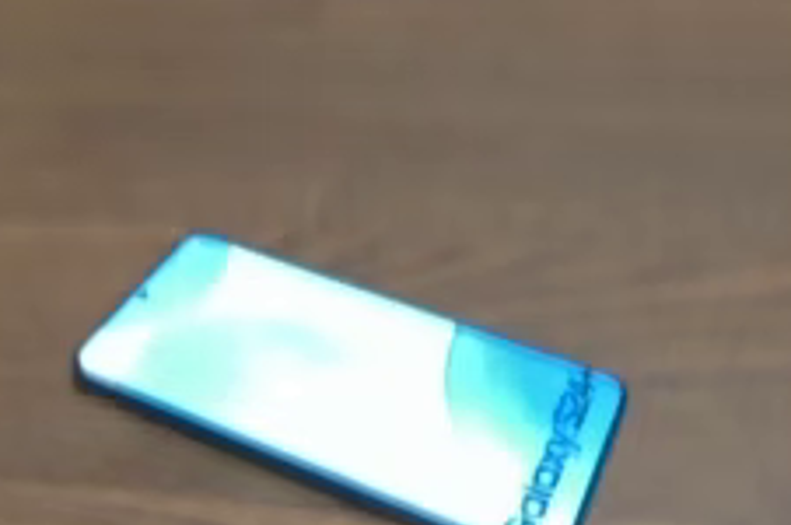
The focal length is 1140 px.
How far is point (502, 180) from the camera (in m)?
0.449
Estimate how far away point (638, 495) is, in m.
0.322
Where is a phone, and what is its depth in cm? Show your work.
Pixel: (404, 407)
Endpoints: (131, 298), (596, 484)
Size in pixels = √((596 − 131)² + (484 − 298)²) = 501 px
Actual size ≈ 15.5 cm
Depth = focal length × actual size / size in pixels = 1140 × 15.5 / 501 = 35.3 cm
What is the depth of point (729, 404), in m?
0.351
